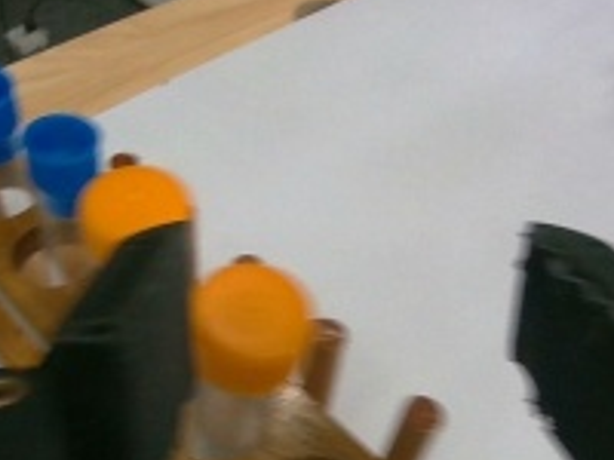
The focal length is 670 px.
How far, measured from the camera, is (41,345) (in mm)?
153

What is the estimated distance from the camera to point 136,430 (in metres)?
0.072

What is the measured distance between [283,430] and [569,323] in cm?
7.2

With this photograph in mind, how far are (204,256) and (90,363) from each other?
213 mm

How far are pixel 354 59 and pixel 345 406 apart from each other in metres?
0.225

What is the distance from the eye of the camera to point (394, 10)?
1.429 ft

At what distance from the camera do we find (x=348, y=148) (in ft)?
1.106

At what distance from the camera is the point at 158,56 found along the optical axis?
41.5 cm

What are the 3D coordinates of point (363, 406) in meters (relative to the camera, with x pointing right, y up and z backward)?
(0.020, -0.064, -0.239)

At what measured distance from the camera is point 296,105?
0.357 metres

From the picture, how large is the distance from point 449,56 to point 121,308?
1.197ft

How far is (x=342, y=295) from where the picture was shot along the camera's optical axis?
0.272 m

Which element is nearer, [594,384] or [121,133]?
[594,384]

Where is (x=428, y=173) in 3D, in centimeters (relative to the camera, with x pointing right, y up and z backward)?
(5.9, 2.8, -33.0)

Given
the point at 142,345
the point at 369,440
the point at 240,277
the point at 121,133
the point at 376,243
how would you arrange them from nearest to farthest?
the point at 142,345
the point at 240,277
the point at 369,440
the point at 376,243
the point at 121,133

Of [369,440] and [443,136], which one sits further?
[443,136]

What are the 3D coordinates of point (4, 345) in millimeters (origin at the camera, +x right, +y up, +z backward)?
(-104, -40, -226)

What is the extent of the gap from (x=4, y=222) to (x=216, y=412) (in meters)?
0.087

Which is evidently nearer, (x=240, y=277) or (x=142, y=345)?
(x=142, y=345)

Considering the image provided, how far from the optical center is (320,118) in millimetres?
352

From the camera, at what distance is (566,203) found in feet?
1.054

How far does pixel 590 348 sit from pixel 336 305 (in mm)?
191

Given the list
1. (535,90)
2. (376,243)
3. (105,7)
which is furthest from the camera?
(105,7)
